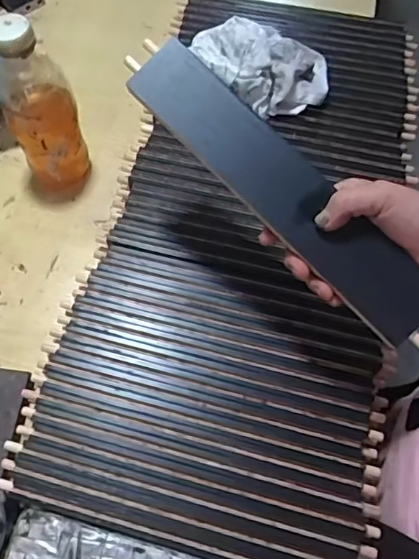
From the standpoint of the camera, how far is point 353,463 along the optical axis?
1.479 ft

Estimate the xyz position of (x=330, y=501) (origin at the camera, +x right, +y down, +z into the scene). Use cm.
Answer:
(9.9, 18.1, 43.8)

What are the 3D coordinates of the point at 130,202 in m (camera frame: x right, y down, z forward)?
(-0.085, -0.082, 0.549)

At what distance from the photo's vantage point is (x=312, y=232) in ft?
1.283

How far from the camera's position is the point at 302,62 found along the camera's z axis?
0.597 m

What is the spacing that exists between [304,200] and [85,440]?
0.894ft

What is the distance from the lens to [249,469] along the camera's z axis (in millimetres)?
446

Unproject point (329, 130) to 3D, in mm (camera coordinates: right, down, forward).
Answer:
(140, -175, 607)

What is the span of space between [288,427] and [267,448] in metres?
0.026

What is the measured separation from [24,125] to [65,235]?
133 millimetres

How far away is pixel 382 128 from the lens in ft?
2.023

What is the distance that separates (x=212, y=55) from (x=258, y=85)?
69mm

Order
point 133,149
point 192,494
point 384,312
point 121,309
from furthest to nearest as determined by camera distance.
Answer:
point 133,149, point 121,309, point 192,494, point 384,312

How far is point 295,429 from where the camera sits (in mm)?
461

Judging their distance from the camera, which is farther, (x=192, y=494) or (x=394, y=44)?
(x=394, y=44)

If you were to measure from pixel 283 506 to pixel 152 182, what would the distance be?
343mm

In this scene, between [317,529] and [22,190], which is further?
[22,190]

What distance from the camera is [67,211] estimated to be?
60.5 centimetres

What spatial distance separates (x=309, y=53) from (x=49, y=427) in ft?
1.651

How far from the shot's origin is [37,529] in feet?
1.333

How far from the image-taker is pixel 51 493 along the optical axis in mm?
427

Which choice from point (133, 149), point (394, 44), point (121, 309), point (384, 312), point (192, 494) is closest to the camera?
point (384, 312)
